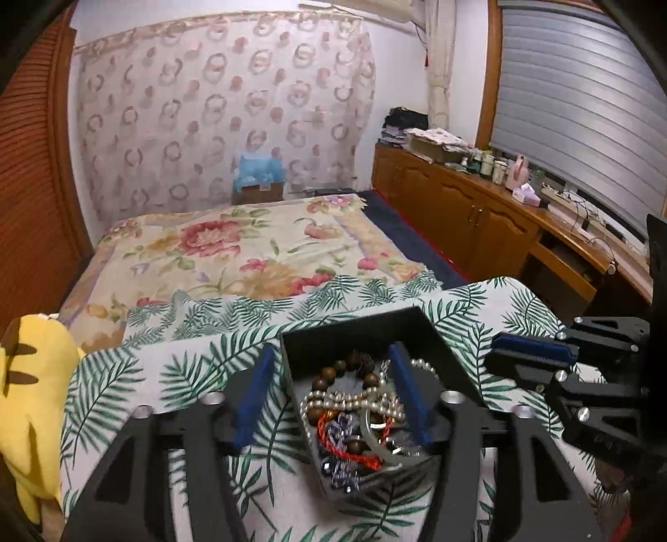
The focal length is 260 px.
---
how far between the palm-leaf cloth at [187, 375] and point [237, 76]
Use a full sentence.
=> Going straight from the palm-leaf cloth at [187, 375] to point [237, 76] covers 1.91 meters.
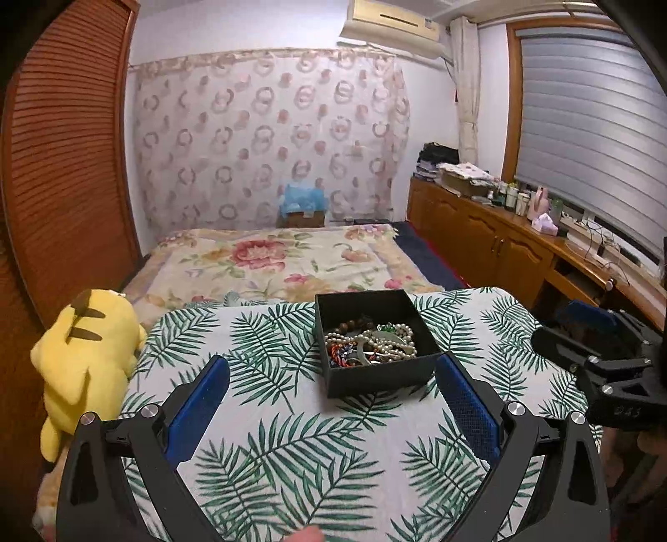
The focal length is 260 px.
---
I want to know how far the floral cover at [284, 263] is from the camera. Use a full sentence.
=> In this image, the depth of the floral cover at [284, 263] is roughly 1.11 meters.
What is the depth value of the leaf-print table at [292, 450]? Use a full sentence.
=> Along the camera's viewing axis, the leaf-print table at [292, 450] is 0.21 meters out.
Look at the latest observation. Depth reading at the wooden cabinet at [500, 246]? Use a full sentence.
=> Judging by eye, the wooden cabinet at [500, 246] is 1.29 meters from the camera.
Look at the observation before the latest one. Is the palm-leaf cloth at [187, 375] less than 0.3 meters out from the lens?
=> yes
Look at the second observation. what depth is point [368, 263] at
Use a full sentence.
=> Looking through the camera, point [368, 263] is about 1.14 meters away.
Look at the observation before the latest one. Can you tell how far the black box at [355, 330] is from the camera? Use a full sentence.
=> The depth of the black box at [355, 330] is 0.21 meters.
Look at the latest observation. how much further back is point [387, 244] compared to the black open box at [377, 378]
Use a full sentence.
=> Behind the black open box at [377, 378], at a greater camera distance, sits point [387, 244], by 1.07 meters.
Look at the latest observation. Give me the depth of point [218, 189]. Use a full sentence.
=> Looking through the camera, point [218, 189] is about 1.81 meters away.
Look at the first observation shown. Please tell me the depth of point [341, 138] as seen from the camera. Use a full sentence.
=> The camera sees point [341, 138] at a depth of 1.79 meters.
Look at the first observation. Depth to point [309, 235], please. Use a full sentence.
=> Looking through the camera, point [309, 235] is about 1.01 meters away.
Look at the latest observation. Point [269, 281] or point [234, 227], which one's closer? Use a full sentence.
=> Of point [234, 227] and point [269, 281], nearest the camera position is point [269, 281].
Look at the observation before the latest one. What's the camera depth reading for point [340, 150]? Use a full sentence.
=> The distance from the camera to point [340, 150] is 1.86 meters.
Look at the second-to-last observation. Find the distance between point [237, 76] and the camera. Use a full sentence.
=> The camera is separated from point [237, 76] by 1.24 meters.
